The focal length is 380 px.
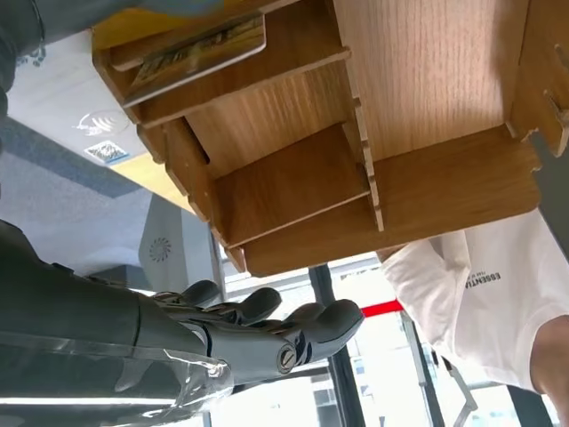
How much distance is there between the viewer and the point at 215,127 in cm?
24.0

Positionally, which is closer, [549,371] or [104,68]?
[104,68]

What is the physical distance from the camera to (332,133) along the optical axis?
0.251 m

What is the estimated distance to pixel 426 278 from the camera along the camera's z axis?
2.982 feet

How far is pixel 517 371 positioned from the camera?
81.3cm

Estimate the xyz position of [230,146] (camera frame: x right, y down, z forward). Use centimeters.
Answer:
(-3.6, -4.5, 25.3)

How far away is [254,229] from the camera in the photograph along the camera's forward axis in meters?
0.249

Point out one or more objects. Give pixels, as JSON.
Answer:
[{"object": "card", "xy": [195, 52]}]

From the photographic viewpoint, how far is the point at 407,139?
0.265 m

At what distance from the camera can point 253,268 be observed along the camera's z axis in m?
0.276

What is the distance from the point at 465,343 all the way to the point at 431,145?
0.724m

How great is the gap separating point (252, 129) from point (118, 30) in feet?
0.343

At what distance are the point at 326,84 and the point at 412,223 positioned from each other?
10.5cm

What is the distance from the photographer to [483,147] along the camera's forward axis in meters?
0.262

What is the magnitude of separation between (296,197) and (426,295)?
29.79 inches

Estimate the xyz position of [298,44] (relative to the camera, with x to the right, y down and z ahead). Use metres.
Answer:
(0.006, -0.076, 0.172)

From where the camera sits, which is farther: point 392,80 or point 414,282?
point 414,282

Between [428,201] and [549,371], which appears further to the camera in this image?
[549,371]
